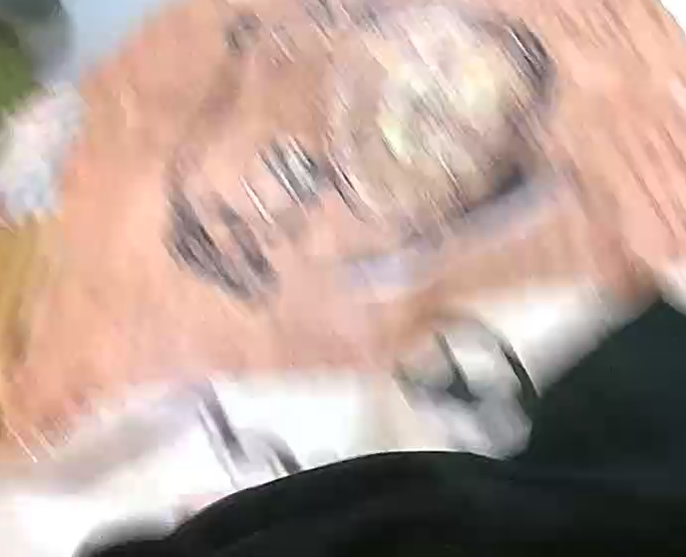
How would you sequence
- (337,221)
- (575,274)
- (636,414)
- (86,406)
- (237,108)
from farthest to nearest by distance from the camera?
(237,108) > (337,221) > (86,406) > (575,274) > (636,414)

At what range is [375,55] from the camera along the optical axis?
32.6 centimetres

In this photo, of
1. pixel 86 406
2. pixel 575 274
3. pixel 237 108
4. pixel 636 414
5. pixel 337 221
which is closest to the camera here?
pixel 636 414

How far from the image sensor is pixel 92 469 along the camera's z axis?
24.9 cm

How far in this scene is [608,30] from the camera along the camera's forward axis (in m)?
0.293

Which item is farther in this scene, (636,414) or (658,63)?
(658,63)

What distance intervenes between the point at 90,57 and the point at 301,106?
118.0cm

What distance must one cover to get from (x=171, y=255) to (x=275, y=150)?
0.081 m

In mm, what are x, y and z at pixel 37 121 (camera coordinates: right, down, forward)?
(-374, -203, 660)

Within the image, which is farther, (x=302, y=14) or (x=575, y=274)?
(x=302, y=14)

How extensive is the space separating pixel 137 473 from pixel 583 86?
266 millimetres

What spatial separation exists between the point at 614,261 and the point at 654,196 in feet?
0.121

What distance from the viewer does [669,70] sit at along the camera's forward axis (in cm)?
26.6

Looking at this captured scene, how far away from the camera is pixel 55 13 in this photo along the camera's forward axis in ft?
3.852

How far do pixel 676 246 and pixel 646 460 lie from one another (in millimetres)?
104

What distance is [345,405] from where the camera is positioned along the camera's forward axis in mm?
256

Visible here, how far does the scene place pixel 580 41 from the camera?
0.940 feet

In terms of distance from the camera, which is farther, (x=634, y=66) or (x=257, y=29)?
(x=257, y=29)

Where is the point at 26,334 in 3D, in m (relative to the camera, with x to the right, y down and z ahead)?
(-0.184, 0.022, 0.318)

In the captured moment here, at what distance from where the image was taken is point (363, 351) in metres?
0.268

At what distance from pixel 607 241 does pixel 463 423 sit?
0.094 m

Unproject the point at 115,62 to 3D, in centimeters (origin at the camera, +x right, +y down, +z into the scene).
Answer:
(-17.5, -16.6, 41.8)

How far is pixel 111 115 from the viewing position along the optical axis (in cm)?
39.6
